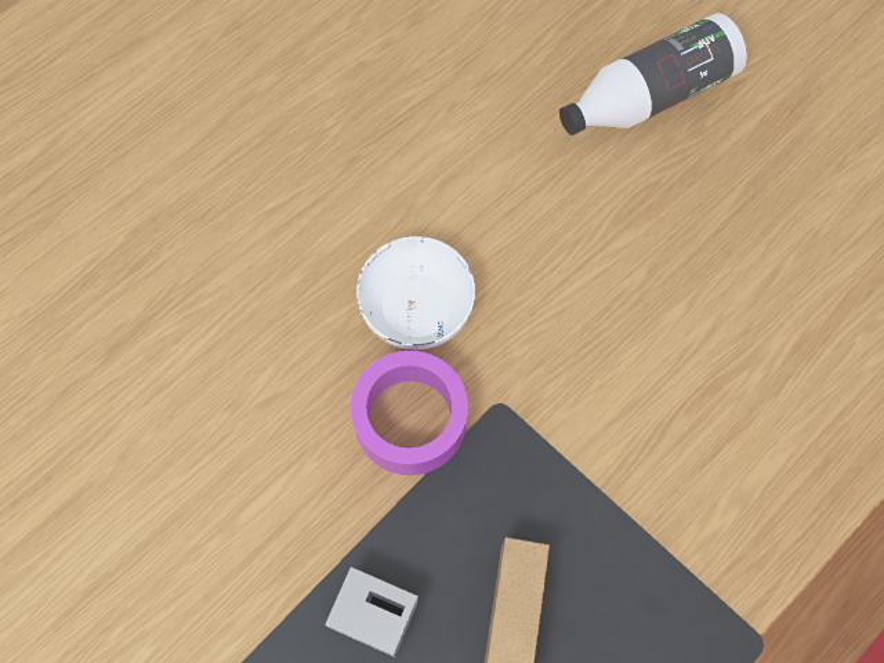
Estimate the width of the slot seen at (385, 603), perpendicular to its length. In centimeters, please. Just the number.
1.0

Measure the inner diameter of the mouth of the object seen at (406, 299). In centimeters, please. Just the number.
10.7

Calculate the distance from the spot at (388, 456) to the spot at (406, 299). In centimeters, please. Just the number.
17.4

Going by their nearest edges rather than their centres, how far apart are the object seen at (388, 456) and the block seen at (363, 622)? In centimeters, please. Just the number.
9.5

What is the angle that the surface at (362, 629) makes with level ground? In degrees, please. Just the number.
0

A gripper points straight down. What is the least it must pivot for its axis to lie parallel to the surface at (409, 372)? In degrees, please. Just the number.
1

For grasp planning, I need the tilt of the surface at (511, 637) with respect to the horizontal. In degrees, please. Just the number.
0

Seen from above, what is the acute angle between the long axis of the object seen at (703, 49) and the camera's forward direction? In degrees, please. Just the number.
59

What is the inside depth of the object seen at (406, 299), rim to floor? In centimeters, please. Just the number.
4.0

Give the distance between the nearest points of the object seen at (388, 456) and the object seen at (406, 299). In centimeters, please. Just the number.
0.7

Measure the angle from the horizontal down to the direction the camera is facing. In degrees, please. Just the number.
70

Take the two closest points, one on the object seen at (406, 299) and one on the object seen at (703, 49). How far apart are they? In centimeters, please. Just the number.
18.2

